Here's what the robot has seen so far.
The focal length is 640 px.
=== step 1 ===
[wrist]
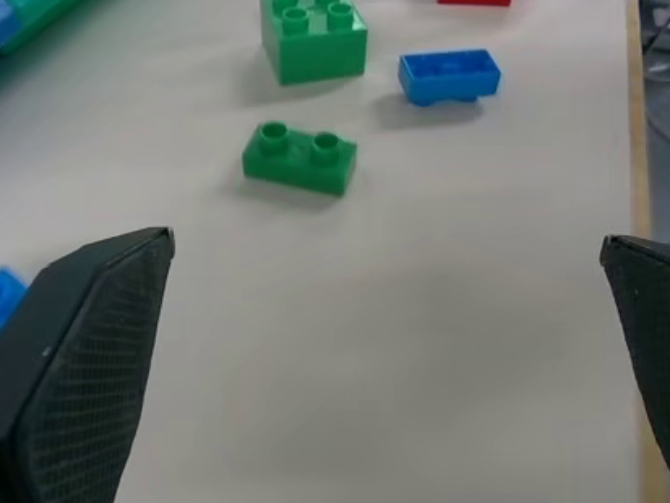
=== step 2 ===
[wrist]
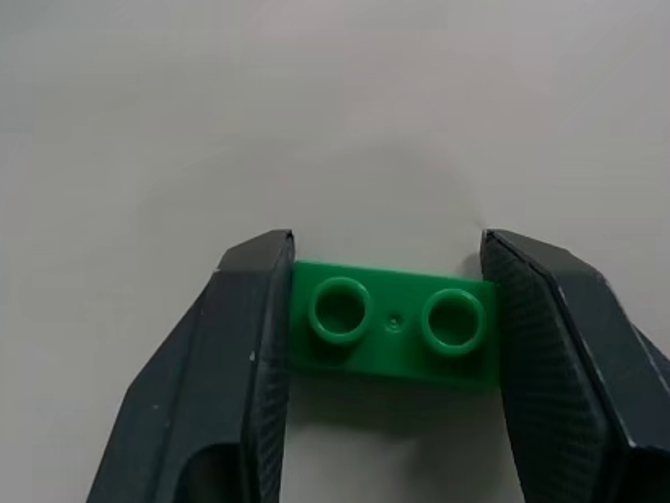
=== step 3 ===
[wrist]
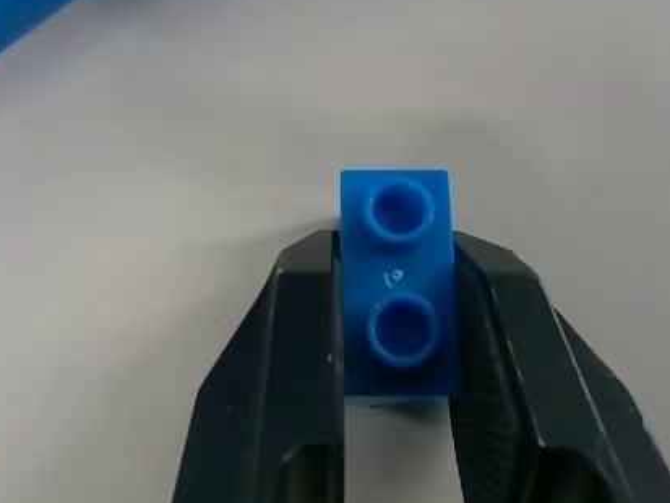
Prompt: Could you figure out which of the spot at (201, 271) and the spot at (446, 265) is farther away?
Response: the spot at (201, 271)

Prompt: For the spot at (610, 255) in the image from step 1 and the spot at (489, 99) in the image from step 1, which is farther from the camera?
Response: the spot at (489, 99) in the image from step 1

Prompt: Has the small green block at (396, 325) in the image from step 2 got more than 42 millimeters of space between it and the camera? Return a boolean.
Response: true

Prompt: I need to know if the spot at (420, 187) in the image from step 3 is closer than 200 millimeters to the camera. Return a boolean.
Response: true

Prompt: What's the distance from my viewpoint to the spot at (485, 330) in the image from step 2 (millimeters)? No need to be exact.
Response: 95 millimeters

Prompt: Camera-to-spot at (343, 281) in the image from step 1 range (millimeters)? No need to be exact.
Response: 170 millimeters

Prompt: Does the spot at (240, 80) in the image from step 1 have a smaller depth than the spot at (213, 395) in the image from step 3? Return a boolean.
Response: false

